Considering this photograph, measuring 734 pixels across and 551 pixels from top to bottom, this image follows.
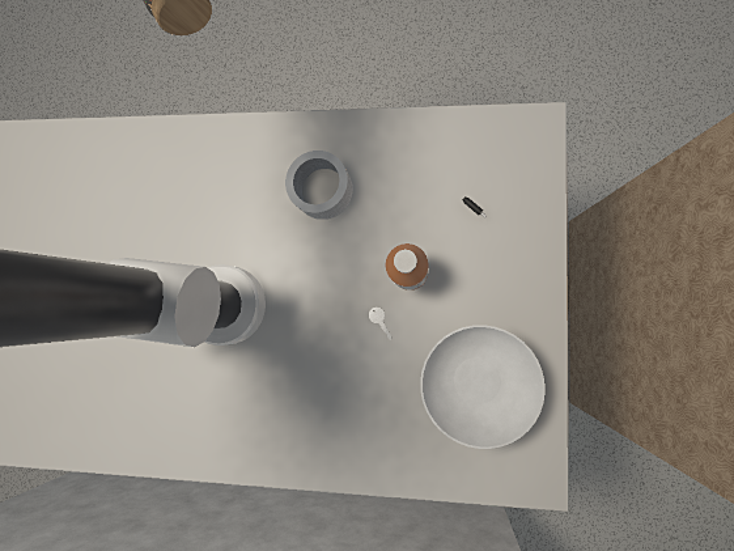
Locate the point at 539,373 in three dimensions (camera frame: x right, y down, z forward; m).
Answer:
(0.249, 0.141, 0.582)

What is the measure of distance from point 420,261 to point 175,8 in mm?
404

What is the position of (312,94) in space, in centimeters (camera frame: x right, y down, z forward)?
(-22.3, -74.0, 171.3)

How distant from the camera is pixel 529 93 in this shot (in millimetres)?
1583

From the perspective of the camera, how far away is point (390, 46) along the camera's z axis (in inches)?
66.27

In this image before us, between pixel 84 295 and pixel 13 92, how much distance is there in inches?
87.53

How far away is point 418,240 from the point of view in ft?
2.23

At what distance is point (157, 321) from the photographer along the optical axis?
480mm

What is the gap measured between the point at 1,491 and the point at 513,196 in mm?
2314

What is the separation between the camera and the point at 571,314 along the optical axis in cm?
146.6

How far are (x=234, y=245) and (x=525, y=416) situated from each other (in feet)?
1.79

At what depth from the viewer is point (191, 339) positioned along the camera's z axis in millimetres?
514

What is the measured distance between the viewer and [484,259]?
0.66 metres

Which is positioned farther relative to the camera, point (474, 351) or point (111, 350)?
point (111, 350)

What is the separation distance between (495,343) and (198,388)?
0.50 meters

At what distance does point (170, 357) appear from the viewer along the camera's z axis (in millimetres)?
723

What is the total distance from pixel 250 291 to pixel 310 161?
0.23 metres

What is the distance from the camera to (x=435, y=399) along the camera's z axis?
0.62m

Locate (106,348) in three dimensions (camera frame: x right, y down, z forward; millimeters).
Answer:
(-462, 131, 743)
